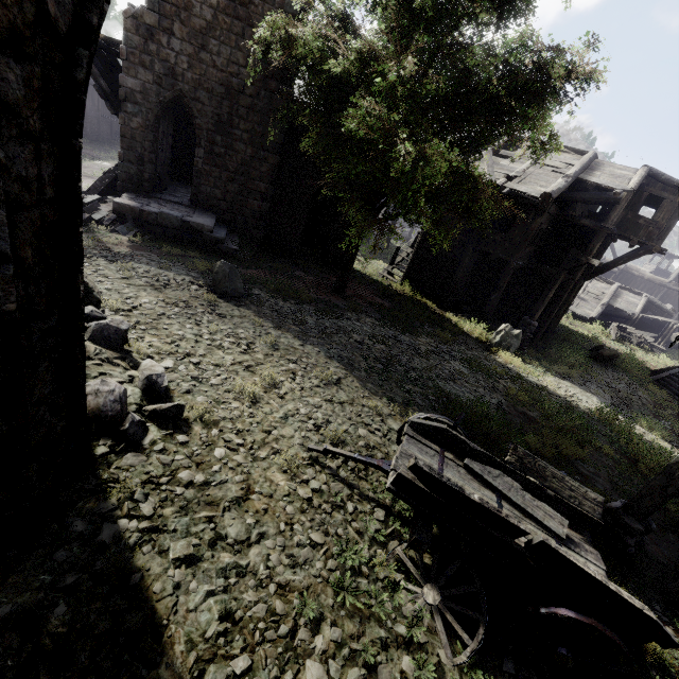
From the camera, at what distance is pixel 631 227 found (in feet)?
57.5

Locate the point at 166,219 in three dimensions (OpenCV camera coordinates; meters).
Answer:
(-6.61, -4.59, 12.95)

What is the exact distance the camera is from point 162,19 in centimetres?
1181

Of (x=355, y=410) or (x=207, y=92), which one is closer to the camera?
(x=355, y=410)

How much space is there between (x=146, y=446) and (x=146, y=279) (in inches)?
242

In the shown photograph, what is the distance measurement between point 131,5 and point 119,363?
47.3ft

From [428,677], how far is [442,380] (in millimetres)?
7557

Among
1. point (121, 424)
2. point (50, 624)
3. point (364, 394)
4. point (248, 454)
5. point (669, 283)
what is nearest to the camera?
point (50, 624)

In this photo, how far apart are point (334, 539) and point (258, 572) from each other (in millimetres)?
963

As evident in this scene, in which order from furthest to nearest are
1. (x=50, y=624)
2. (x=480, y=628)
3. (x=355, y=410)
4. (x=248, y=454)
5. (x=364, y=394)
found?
(x=364, y=394), (x=355, y=410), (x=248, y=454), (x=480, y=628), (x=50, y=624)

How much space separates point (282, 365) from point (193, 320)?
2.38 m

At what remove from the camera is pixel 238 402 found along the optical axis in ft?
18.9

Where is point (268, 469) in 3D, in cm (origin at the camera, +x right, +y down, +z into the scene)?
(-98, 180, 471)

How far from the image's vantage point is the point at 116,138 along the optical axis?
117 ft

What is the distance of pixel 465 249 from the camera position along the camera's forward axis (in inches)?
701

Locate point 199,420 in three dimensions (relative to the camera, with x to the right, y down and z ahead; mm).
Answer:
(-2076, 1207, 5051)

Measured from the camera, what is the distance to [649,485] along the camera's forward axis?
554 cm

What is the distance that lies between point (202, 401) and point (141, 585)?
2.74m

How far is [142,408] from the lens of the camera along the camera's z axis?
474 cm

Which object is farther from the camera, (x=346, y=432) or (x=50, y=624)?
(x=346, y=432)

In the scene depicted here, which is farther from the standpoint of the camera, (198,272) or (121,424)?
(198,272)

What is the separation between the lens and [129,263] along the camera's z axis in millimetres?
9328

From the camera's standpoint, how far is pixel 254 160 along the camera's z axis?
1466 centimetres
